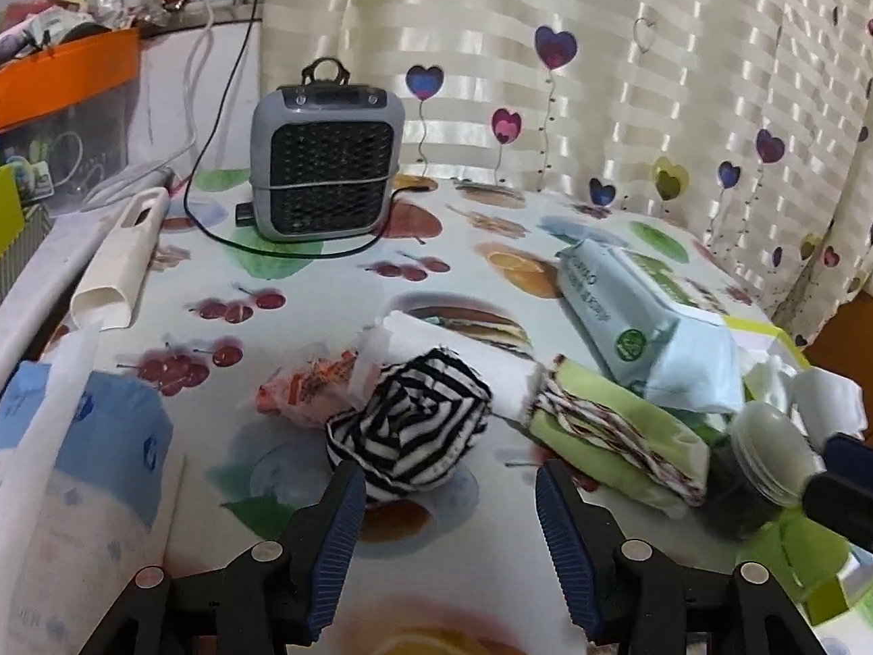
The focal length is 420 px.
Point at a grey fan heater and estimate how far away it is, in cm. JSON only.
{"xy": [323, 140], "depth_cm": 26.2}
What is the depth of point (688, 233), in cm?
56.7
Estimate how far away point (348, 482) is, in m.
0.11
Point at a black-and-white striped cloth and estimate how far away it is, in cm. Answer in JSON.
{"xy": [428, 408], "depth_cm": 19.6}
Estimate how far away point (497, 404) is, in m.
0.23
